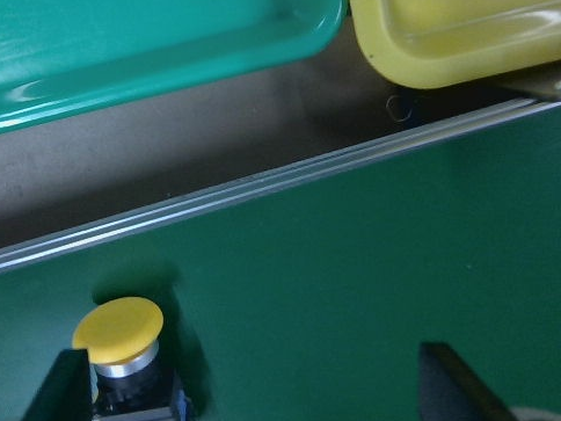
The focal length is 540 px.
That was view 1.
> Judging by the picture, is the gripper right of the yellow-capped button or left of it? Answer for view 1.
Right.
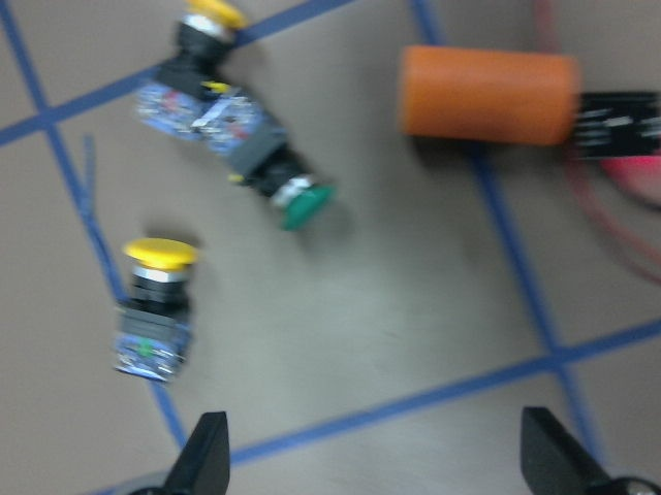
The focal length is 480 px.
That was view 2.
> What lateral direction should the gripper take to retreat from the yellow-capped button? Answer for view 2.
Right.
